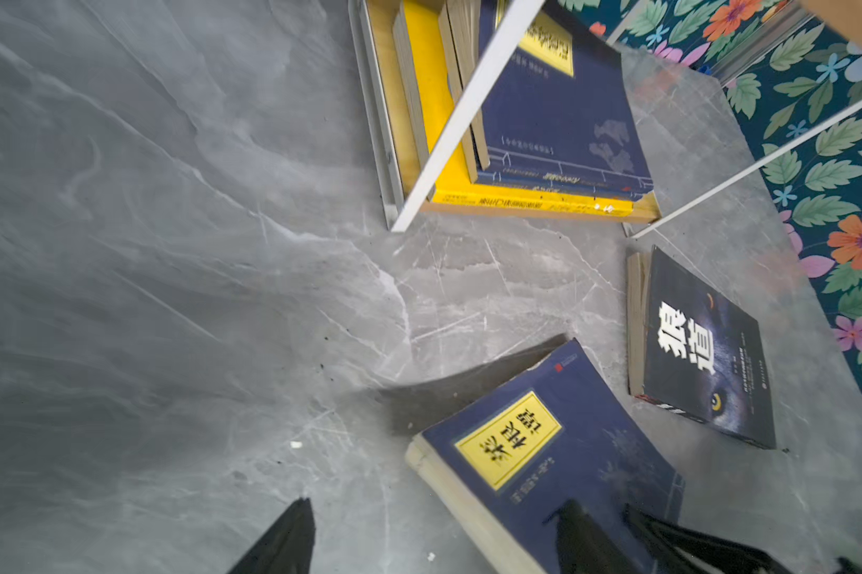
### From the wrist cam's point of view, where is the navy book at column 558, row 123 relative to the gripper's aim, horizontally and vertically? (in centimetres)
8.9 cm to the right, 9.0 cm up

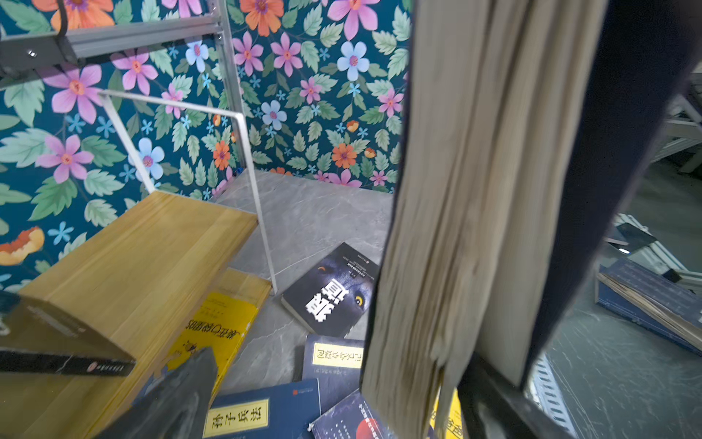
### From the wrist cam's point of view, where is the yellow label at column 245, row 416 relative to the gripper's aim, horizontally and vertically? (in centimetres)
13.8 cm to the left, 31.6 cm down

